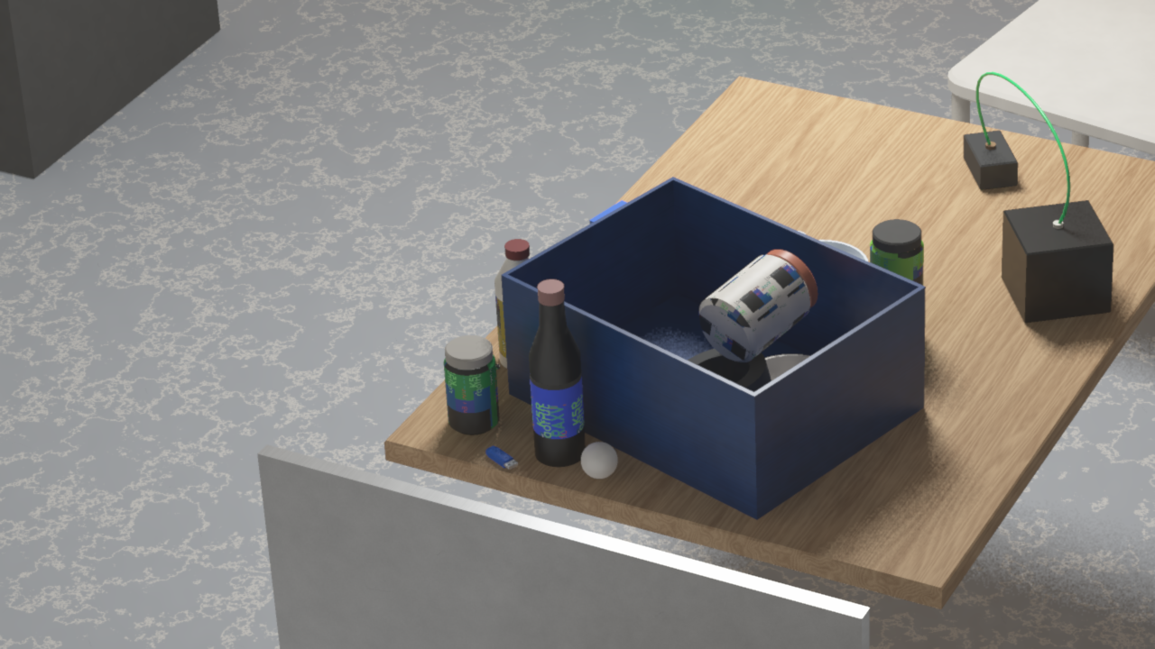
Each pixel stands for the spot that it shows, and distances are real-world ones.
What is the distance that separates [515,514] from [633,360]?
12.40 inches

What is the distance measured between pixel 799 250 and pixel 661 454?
32.2 centimetres

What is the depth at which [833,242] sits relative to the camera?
434.4cm

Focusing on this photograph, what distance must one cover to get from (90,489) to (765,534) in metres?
1.57

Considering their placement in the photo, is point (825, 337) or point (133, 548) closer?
point (825, 337)

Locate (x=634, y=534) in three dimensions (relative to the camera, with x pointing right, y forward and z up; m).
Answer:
(0.083, 4.973, -0.306)

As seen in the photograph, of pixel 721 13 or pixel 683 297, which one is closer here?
pixel 683 297

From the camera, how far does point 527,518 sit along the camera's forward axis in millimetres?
3696

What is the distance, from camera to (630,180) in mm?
5835

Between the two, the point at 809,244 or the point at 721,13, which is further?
the point at 721,13

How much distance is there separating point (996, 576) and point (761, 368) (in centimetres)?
98.8

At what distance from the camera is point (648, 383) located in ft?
12.92

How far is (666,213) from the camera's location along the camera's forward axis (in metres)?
4.24

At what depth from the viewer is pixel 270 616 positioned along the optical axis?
15.905 ft

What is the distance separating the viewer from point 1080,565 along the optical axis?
15.953 ft

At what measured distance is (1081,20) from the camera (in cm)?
527.2

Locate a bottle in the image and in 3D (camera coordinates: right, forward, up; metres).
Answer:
[556, 383], at (-0.024, 3.944, -0.068)

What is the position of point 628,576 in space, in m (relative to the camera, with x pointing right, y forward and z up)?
(0.054, 3.649, -0.269)
